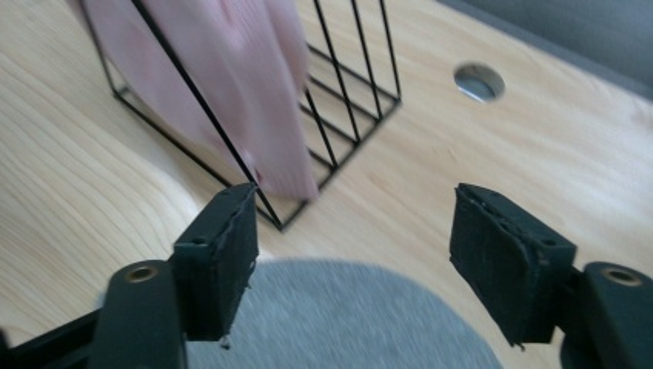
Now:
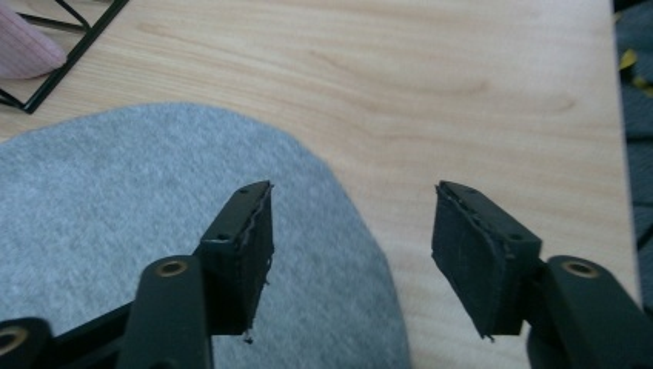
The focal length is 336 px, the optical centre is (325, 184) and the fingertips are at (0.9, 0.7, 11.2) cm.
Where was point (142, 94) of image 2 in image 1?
[369, 249]
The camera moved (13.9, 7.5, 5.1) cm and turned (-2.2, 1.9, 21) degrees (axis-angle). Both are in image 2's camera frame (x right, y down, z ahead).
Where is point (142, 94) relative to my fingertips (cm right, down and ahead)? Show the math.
Same point in image 1: (369, 249)
Lens distortion: small
Corrected for the turn = (369, 249) rotated by (2.2, -1.9, -21) degrees = (376, 218)
Disparity in x = 376 - 142 = 234 px
Pixels from centre = 376 - 325 = 51 px
Depth = (focal length · move right - pixels from centre · move ahead) / disparity = (336 · 13.9 - 51 · 5.1) / 234 = (4670.4 - 260.1) / 234 = 4410.3 / 234 = 18.8 cm
Right of the camera ≈ -10.4 cm
Down from the camera ≈ -5.1 cm
From the fingertips = (right, down, depth) - fingertips = (-10.4, -5.1, 18.8) - (0.9, 0.7, 11.2) = (-11.3, -5.8, 7.6) cm
Between the fingers? no
